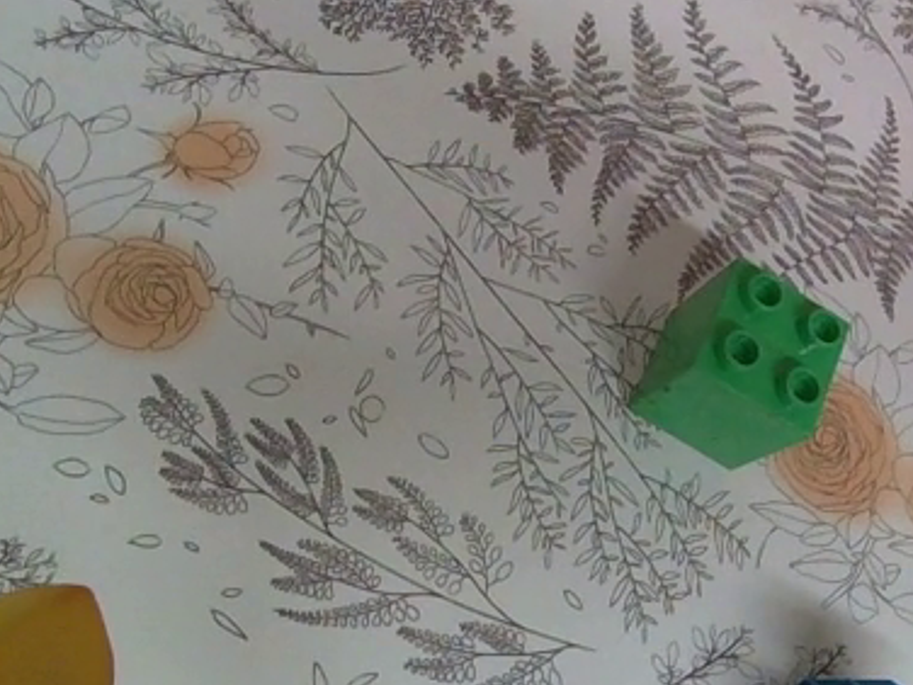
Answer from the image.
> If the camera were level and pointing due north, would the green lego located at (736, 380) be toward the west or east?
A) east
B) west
A
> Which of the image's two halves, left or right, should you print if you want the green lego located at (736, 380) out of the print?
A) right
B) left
B
